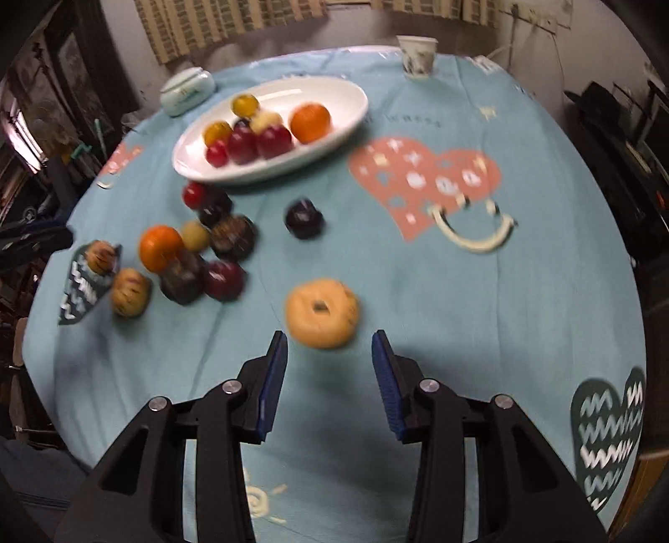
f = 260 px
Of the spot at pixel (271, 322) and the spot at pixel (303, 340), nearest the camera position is the spot at pixel (303, 340).
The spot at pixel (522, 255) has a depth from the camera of 16.6 centimeters.
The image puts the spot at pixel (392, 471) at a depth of 11.6 centimeters.
